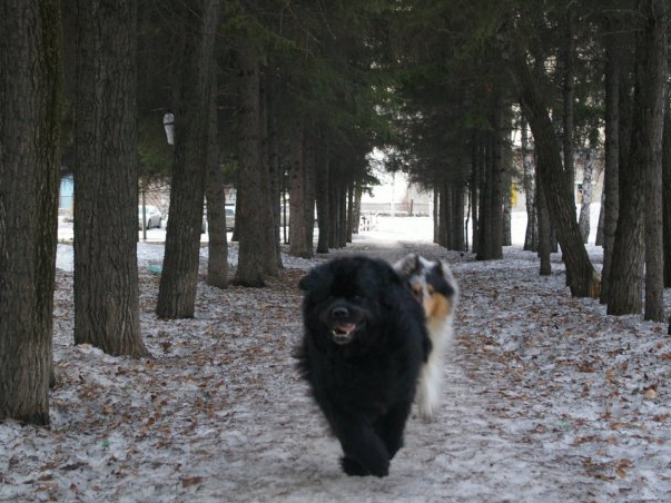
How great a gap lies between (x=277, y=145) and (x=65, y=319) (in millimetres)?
11362

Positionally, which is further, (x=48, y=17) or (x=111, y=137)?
(x=111, y=137)

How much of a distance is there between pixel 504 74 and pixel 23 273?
12.6 meters

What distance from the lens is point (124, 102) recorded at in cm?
823

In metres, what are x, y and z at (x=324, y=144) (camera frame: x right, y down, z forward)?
(-0.43, -4.14, 27.28)

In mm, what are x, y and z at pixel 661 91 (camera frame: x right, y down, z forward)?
(4457, -2185, 9783)

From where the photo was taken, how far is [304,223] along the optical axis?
26.0 m

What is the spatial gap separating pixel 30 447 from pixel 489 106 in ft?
58.1

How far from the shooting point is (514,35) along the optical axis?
13242 mm

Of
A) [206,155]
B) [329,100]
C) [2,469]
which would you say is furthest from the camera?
[329,100]

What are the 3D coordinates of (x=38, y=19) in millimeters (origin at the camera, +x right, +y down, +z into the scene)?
(-2336, -1824, 5496)

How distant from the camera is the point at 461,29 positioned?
1458 cm

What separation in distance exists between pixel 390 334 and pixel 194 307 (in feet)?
27.0

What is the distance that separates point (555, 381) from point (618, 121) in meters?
7.49

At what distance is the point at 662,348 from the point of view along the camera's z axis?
8332 mm

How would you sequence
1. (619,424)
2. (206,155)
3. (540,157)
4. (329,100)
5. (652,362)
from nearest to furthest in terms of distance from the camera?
(619,424) → (652,362) → (206,155) → (540,157) → (329,100)

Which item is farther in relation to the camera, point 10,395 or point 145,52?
point 145,52

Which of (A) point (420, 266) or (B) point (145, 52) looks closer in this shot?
(A) point (420, 266)

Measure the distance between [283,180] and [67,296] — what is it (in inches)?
720

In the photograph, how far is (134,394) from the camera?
7264mm

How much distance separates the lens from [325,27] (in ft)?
49.5

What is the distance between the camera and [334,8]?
13.7 m

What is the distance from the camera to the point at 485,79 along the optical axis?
54.9 ft
